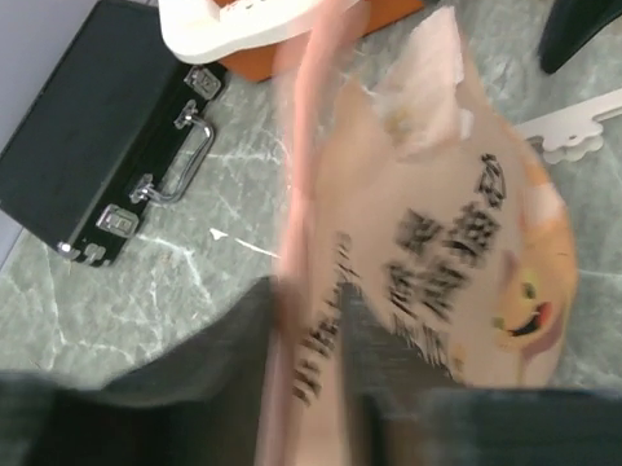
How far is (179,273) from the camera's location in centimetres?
53.8

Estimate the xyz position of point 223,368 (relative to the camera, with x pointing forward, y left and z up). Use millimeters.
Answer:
(92, 16, -24)

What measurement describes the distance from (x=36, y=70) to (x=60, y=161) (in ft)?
0.480

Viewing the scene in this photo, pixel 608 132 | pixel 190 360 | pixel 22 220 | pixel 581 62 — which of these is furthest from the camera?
pixel 22 220

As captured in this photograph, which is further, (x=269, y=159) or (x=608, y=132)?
(x=269, y=159)

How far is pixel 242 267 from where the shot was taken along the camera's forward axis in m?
0.507

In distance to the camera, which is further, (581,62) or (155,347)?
(155,347)

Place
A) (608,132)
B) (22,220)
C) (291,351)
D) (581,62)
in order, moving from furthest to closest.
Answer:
(22,220) > (581,62) > (608,132) > (291,351)

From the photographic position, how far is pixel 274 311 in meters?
0.134

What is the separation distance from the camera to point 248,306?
0.127 meters

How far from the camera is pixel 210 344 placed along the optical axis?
0.100m

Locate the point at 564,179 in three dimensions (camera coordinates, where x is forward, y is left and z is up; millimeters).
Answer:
(403, -206, 44)

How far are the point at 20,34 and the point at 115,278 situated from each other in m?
0.317

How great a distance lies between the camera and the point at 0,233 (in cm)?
66.8

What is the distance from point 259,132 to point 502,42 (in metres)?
0.260

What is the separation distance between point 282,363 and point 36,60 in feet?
2.133

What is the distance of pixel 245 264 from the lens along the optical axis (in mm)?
507

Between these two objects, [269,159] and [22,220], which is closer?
[269,159]

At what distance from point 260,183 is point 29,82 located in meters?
0.344

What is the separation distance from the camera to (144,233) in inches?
22.72

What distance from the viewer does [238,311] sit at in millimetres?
120

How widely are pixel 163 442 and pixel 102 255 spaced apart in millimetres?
538

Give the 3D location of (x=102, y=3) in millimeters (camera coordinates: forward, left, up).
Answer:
(645, 264, 291)
